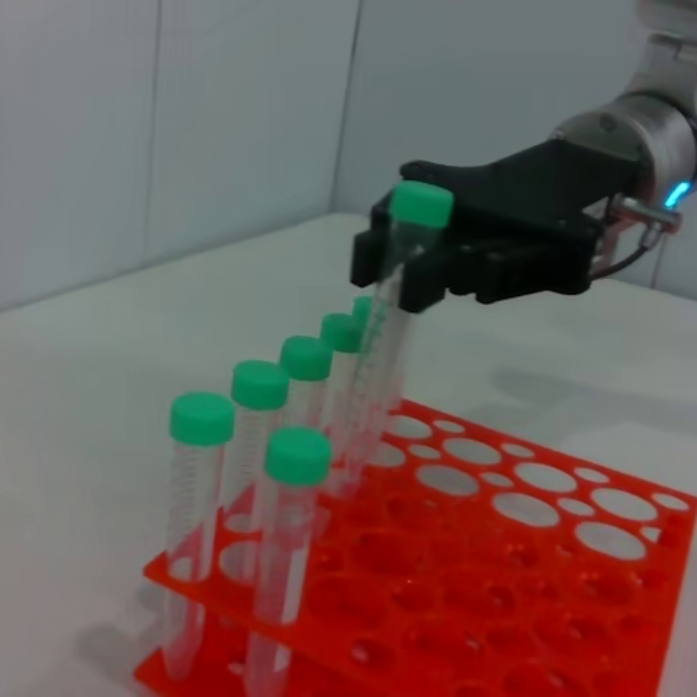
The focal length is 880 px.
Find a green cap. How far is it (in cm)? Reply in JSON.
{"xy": [201, 414], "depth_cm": 28.7}
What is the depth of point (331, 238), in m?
0.984
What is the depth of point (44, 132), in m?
0.644
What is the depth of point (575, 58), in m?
0.931
